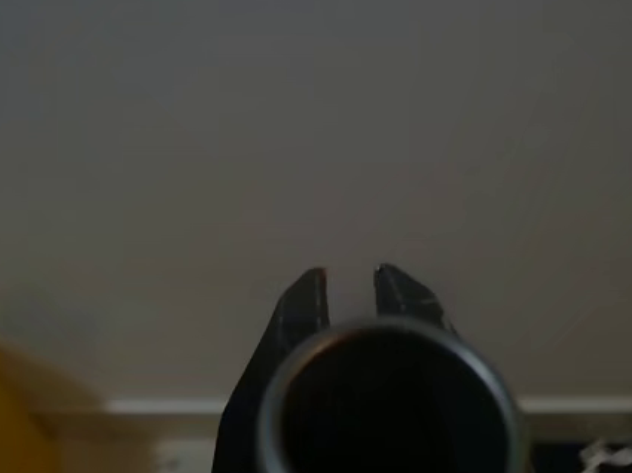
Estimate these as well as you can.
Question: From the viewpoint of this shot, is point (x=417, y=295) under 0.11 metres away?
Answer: yes

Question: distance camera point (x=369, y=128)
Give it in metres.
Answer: 0.462 metres

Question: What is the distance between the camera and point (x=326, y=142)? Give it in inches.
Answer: 18.6 inches

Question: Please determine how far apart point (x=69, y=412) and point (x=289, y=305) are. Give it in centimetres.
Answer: 81.0 centimetres

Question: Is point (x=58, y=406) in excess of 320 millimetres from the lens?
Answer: yes

